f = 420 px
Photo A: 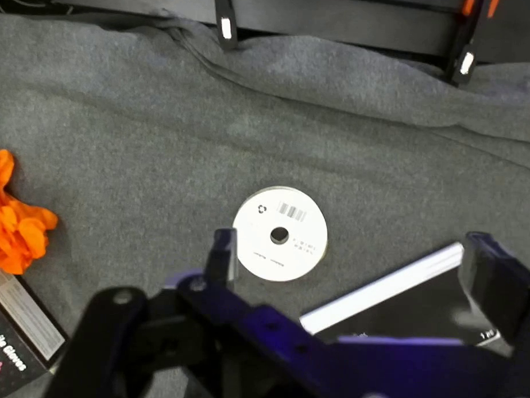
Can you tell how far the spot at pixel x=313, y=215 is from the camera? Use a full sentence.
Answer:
The camera sees the spot at pixel x=313, y=215 at a depth of 0.444m.
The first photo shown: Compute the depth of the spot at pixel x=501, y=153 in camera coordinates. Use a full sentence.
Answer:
From the lens, the spot at pixel x=501, y=153 is about 0.450m away.
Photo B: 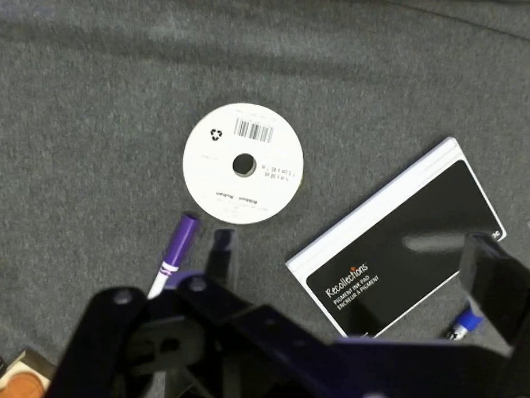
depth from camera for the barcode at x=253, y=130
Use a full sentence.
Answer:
The range from the camera to the barcode at x=253, y=130 is 0.347m.
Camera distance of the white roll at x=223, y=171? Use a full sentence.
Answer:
The range from the camera to the white roll at x=223, y=171 is 0.352m.
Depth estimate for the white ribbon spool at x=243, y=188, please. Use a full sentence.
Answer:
The camera sees the white ribbon spool at x=243, y=188 at a depth of 0.358m.
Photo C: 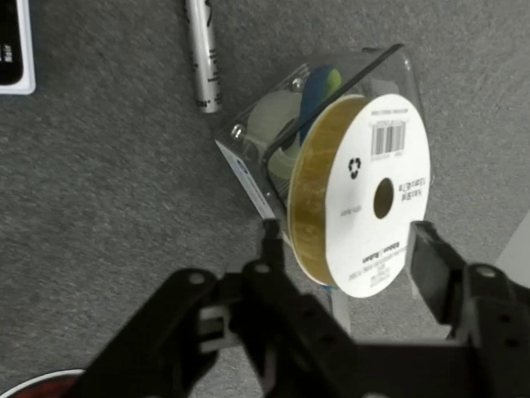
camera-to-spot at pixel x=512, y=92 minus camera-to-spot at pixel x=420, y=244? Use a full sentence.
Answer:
Behind the spot at pixel x=420, y=244, at a greater camera distance, sits the spot at pixel x=512, y=92, by 0.272m.
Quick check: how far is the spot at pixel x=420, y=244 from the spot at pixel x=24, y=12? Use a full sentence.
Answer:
As the crow flies, the spot at pixel x=420, y=244 to the spot at pixel x=24, y=12 is 0.185m.
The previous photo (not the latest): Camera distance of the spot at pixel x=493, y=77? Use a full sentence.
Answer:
The range from the camera to the spot at pixel x=493, y=77 is 0.397m.
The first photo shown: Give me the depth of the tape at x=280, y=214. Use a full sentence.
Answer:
The depth of the tape at x=280, y=214 is 0.444m.
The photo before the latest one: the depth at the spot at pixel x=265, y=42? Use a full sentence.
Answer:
The spot at pixel x=265, y=42 lies at roughly 0.351m from the camera.
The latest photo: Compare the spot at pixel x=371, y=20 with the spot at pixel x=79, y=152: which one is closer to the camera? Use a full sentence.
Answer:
Between the spot at pixel x=371, y=20 and the spot at pixel x=79, y=152, the one more in the foreground is the spot at pixel x=79, y=152.
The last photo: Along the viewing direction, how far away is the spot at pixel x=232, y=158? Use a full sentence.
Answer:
The camera depth at the spot at pixel x=232, y=158 is 0.254m.
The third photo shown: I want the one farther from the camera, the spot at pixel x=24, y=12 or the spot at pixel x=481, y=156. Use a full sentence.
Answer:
Of the spot at pixel x=24, y=12 and the spot at pixel x=481, y=156, the more distant from the viewpoint is the spot at pixel x=481, y=156.
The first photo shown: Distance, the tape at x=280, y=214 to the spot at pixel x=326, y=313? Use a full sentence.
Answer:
The estimated distance from the spot at pixel x=326, y=313 to the tape at x=280, y=214 is 0.131m.
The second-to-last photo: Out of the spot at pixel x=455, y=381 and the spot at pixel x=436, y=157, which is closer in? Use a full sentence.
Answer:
The nearer to the camera, of the spot at pixel x=455, y=381 and the spot at pixel x=436, y=157, is the spot at pixel x=455, y=381.
